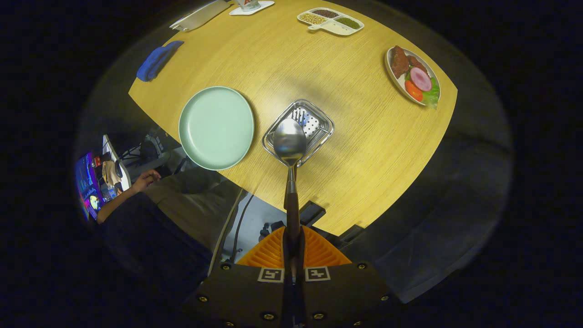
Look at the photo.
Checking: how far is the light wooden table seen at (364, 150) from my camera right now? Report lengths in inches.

11.5 in

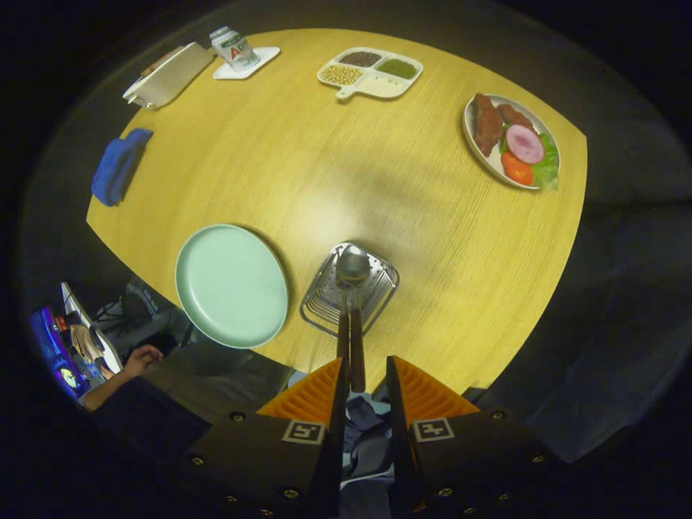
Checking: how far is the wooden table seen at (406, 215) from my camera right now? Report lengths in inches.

11.7 in

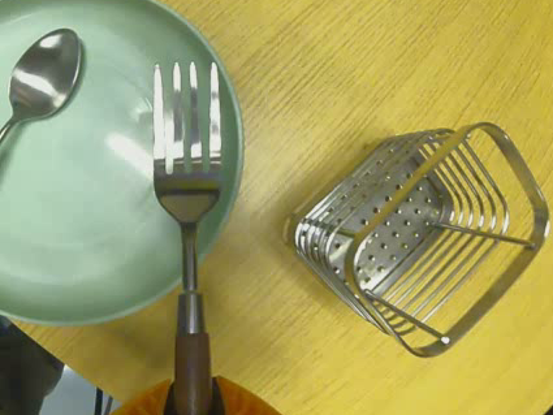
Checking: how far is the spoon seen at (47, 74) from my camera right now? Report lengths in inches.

7.8 in

